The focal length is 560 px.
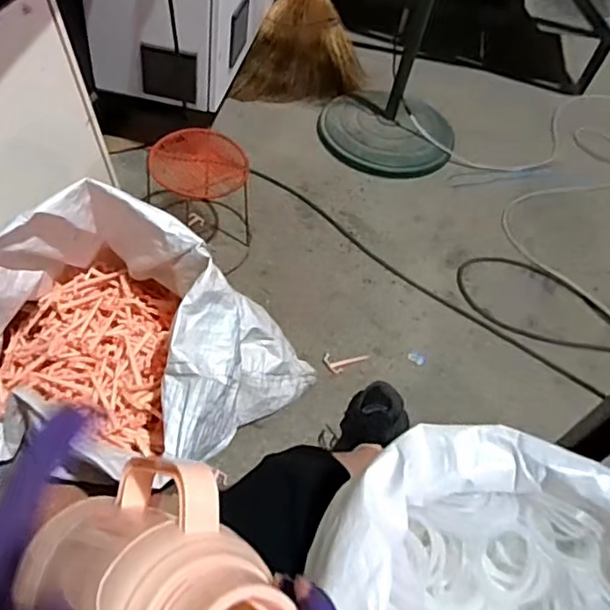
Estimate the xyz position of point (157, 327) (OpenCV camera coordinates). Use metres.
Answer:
(-0.261, 0.034, 0.956)

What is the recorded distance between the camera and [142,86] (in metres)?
1.340

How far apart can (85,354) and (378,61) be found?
4.503 ft

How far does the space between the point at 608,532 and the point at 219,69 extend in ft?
3.793

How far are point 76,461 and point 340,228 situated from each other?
88.4cm

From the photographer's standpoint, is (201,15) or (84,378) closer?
(84,378)

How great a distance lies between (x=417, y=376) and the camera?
127.1cm

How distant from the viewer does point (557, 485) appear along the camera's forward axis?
23.93 inches

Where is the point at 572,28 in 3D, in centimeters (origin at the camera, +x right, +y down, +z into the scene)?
(83.7, -89.6, 185.5)

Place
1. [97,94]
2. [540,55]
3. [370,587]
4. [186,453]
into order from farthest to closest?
[540,55] → [97,94] → [186,453] → [370,587]

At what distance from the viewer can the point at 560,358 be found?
1.360m

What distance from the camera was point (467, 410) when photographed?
1225mm

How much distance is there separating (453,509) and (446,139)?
1.293m

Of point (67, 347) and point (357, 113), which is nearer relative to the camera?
point (67, 347)

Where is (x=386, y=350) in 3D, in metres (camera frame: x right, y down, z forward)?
(0.163, 0.088, 1.292)

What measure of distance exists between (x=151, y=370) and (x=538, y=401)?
785 mm

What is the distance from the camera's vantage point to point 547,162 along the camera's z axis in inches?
66.53

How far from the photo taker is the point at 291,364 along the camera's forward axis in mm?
1147

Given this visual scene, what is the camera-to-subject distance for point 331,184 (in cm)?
155.5

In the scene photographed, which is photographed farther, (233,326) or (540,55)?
(540,55)

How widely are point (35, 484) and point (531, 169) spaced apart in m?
1.471

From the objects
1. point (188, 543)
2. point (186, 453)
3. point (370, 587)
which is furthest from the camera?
point (186, 453)

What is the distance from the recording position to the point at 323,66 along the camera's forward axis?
1738 millimetres
